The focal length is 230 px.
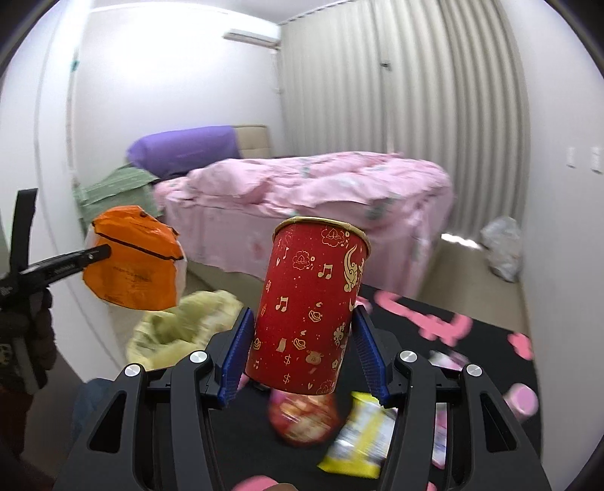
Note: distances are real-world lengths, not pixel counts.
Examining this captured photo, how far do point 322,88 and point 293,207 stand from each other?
2.337 m

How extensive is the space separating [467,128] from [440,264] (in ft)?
4.128

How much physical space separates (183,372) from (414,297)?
67.8 cm

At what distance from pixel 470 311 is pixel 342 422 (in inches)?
48.45

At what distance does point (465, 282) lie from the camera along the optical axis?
50.60 inches

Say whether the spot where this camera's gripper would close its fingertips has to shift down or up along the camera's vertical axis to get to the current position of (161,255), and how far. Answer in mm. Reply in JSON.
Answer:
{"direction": "up", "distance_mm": 34}

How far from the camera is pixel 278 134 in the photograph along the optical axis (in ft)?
8.963

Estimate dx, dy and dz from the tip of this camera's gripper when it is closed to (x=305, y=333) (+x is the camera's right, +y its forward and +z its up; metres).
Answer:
(0.000, -0.028, 0.001)

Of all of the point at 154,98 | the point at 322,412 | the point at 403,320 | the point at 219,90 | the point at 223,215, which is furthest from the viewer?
the point at 219,90

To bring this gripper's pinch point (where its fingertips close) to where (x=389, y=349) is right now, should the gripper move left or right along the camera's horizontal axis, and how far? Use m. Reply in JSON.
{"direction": "right", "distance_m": 0.032}

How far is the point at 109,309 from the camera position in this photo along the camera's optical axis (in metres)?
1.158

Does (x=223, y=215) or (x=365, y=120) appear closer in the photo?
(x=223, y=215)

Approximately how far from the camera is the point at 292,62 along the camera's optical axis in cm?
221.6

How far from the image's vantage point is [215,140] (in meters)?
2.000

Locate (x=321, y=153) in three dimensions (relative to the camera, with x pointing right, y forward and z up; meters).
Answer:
(0.217, 2.583, 1.190)

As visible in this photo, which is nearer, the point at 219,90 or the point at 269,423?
the point at 269,423

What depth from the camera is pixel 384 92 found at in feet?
5.941

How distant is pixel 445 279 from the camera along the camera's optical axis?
1335mm

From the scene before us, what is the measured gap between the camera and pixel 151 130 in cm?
158.9

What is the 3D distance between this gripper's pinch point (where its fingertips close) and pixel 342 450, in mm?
163

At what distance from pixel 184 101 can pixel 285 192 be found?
1.975 meters

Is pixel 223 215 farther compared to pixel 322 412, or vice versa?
pixel 223 215

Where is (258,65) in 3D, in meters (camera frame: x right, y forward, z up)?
(-0.553, 2.172, 2.346)

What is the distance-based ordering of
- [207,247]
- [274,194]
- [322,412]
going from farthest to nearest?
[207,247]
[274,194]
[322,412]

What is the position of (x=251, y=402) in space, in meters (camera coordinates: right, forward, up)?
(-0.066, 0.249, -0.188)

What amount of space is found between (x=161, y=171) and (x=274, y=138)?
5.080 ft

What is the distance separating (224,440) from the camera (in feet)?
0.638
